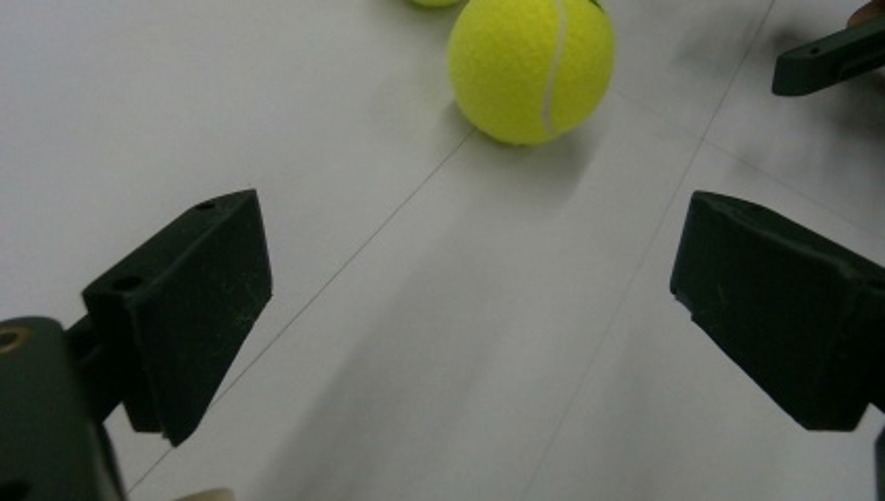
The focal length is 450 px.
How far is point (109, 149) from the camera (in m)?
0.176
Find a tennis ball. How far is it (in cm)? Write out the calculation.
Location: (529, 46)
Edge pixels: (449, 72), (610, 72)
Size in the image = 610 - 449 = 161 px
Real size ≈ 6.1 cm
Depth = focal length × real size / size in the image = 450 × 6.1 / 161 = 17.0 cm
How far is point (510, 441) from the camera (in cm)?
14.3
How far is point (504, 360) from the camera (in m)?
0.157
